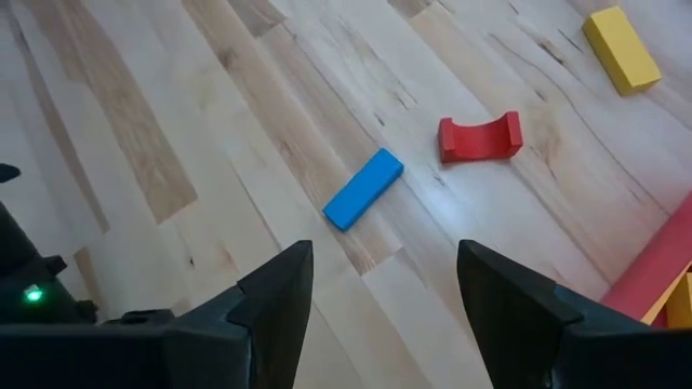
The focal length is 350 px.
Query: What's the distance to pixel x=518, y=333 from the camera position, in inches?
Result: 2.9 inches
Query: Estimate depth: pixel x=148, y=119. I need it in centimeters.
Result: 36.1 centimeters
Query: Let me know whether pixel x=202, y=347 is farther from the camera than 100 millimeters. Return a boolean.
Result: false
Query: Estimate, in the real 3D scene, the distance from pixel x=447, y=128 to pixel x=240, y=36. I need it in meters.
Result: 0.242 meters
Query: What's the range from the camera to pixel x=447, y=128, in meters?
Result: 0.283 meters
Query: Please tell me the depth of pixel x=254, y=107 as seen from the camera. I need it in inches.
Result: 13.6 inches
